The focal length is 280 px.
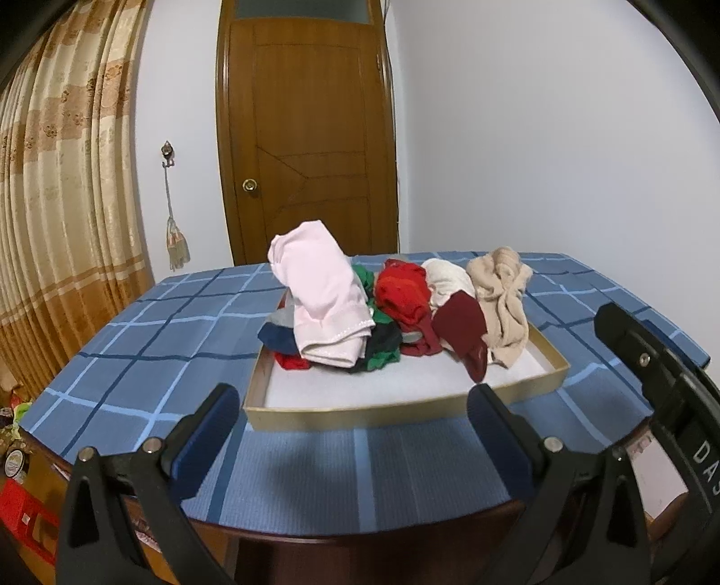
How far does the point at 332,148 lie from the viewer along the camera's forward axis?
120.1cm

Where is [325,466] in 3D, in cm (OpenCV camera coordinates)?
(-2.0, 11.9, 18.2)

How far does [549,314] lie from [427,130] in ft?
3.850

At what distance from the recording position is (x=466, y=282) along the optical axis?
1.095 ft

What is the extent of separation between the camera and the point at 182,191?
3.297ft

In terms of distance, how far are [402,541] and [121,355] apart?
43.3cm

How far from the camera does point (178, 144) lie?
90.1 centimetres

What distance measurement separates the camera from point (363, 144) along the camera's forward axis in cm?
124.7

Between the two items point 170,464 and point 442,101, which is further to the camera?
point 442,101

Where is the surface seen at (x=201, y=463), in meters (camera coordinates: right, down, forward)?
(-0.047, 0.049, 0.067)

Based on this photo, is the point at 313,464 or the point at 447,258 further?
the point at 447,258

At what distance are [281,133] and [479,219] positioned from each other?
968 millimetres

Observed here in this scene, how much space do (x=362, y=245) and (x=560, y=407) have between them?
136.1cm

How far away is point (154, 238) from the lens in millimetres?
1028

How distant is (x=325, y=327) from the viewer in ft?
0.790

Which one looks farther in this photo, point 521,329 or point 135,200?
point 135,200

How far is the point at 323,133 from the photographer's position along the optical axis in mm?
1150
